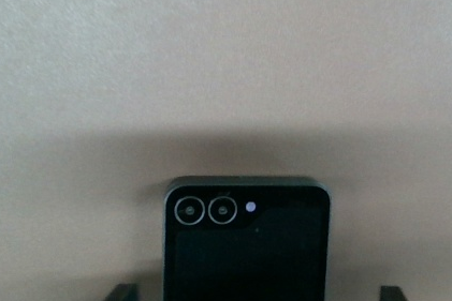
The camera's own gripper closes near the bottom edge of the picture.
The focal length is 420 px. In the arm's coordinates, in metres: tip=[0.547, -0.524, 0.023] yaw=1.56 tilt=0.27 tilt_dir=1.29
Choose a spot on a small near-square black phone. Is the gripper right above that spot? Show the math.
Small near-square black phone: at (245, 279)
Where the gripper would land: (255, 285)
Error right in the image ≈ -0.004 m
Error up in the image ≈ 0.004 m
Image right, in the arm's axes = (cos(yaw), sin(yaw)) = (cos(1.56), sin(1.56)) = (0.011, 1.000)
Image up, in the arm's axes = (-sin(yaw), cos(yaw)) = (-1.000, 0.011)
Move = error right × image right + error up × image up = -0.004 × (0.011, 1.000) + 0.004 × (-1.000, 0.011) = (-0.004, -0.004) m
Goal = tip + move = (0.547, -0.524) + (-0.004, -0.004) = (0.543, -0.528) m
Length of the move = √((-0.004)² + (-0.004)²) = 0.006 m
Lined up (within 0.02 m)? 0.006 < 0.02, so yes
